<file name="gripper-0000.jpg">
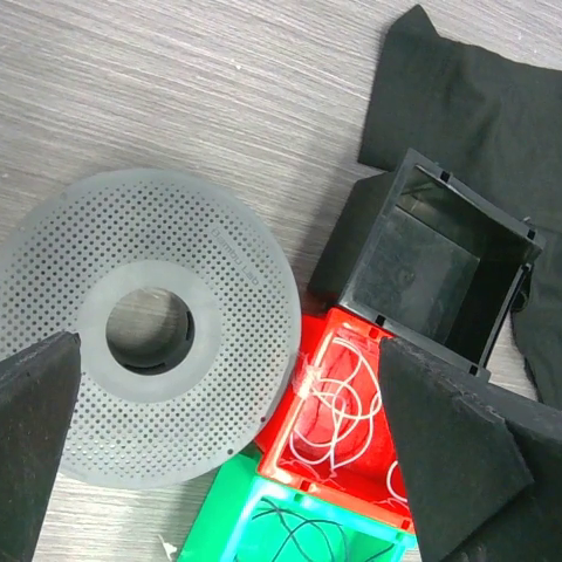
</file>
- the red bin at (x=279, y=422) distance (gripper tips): 8 inches.
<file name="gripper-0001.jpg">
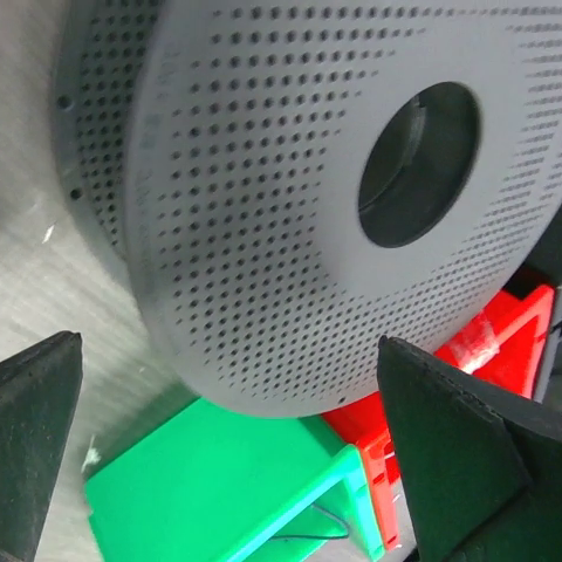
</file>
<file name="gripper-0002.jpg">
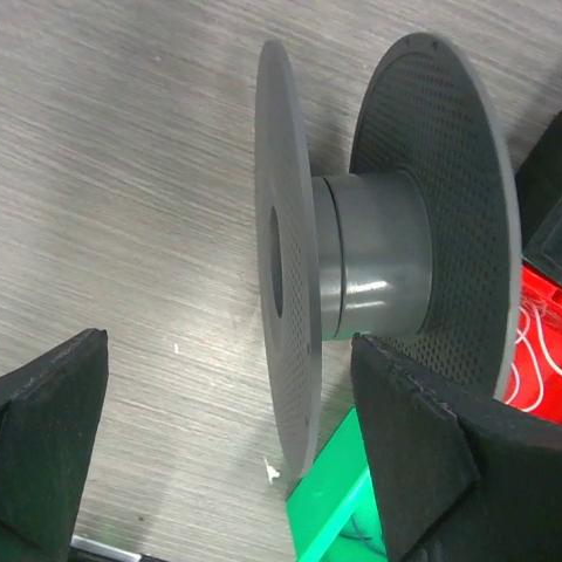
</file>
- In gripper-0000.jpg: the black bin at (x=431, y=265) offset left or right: Right: 7 inches.
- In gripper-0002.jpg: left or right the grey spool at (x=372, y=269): Right.
